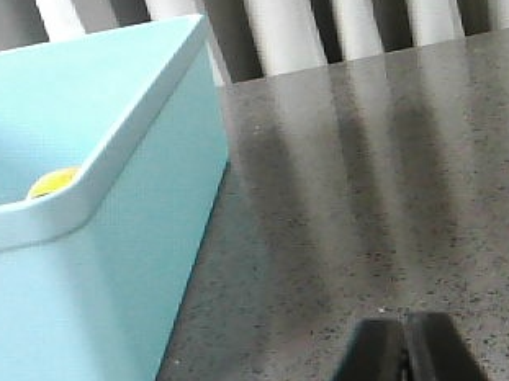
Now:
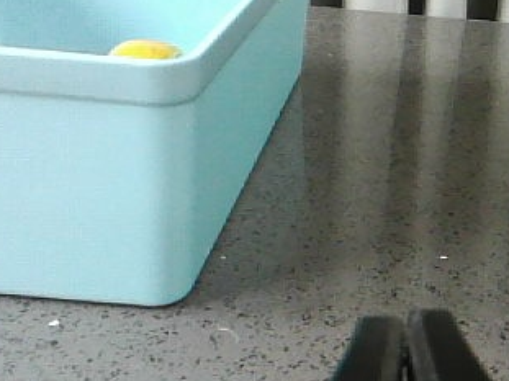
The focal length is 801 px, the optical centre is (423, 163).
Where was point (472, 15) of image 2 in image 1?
[388, 48]
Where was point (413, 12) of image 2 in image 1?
[332, 61]
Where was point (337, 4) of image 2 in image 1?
[259, 74]
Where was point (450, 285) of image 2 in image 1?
hidden
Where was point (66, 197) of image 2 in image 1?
out of view
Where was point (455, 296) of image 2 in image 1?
hidden
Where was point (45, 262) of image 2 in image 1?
out of view
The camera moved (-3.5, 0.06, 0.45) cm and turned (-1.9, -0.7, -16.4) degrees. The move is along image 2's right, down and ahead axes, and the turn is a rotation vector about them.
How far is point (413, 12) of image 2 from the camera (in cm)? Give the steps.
Same point in image 1: (332, 61)
Lens distortion: small
Without the rotation = (332, 61) rotated by (1.9, 0.7, 16.4) degrees = (378, 14)
Shift in x = 378 - 413 = -35 px
Pixels from centre = 378 - 423 = -45 px
Depth = (focal length * move right - pixels from centre * move ahead) / shift = (801 * (-3.5) - (-45) * 0.45) / (-35) = (-2803.5 - (-20.25)) / (-35) = -2783.25 / (-35) = 79.5 cm
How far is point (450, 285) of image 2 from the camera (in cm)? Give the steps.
Same point in image 1: hidden, so can't triangulate
Estimated depth: about 34.9 cm
